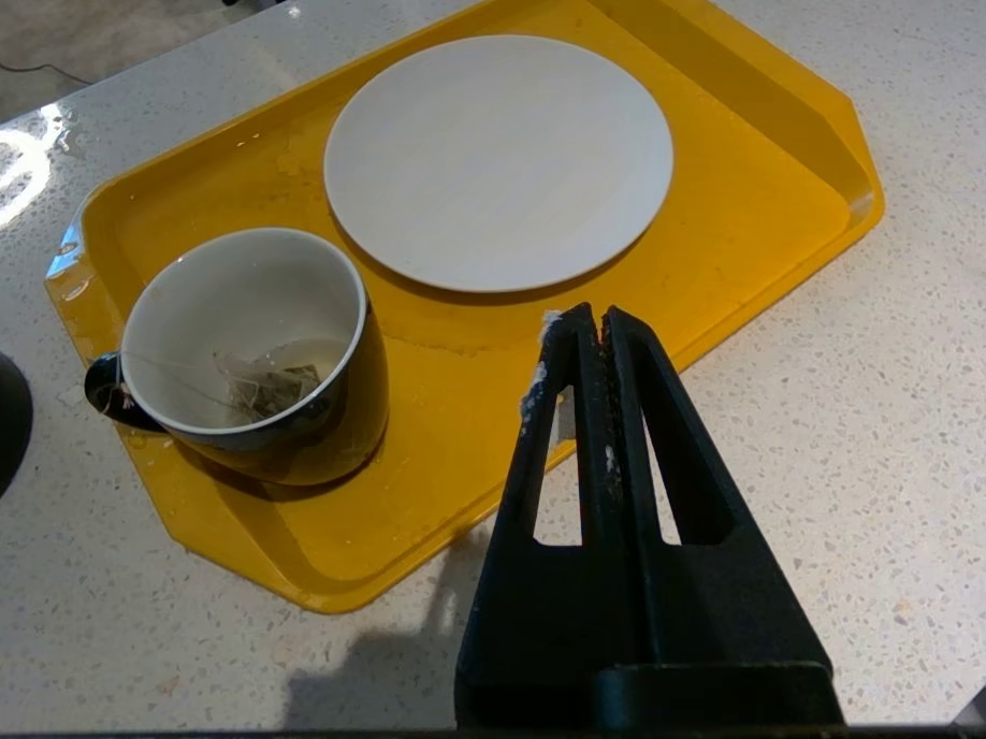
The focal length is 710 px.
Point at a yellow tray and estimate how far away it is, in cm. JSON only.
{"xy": [773, 200], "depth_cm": 41.4}
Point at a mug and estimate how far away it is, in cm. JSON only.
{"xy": [258, 294], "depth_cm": 30.1}
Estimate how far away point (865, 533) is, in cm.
31.7
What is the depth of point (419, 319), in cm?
37.1
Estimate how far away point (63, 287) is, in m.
0.358
